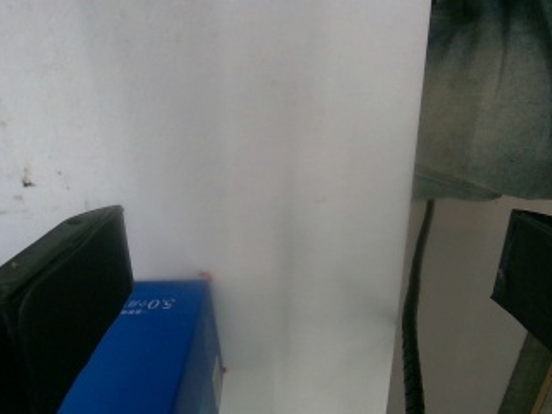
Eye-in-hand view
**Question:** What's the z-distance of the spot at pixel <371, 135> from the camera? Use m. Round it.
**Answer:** 0.24 meters

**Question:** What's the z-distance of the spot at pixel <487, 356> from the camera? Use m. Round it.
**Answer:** 1.11 meters

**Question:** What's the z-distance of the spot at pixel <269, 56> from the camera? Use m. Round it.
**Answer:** 0.22 meters

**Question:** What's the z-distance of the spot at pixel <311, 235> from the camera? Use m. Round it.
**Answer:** 0.26 meters

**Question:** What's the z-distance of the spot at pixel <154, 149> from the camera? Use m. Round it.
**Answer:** 0.24 meters

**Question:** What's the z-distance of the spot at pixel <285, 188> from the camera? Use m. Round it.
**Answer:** 0.25 meters

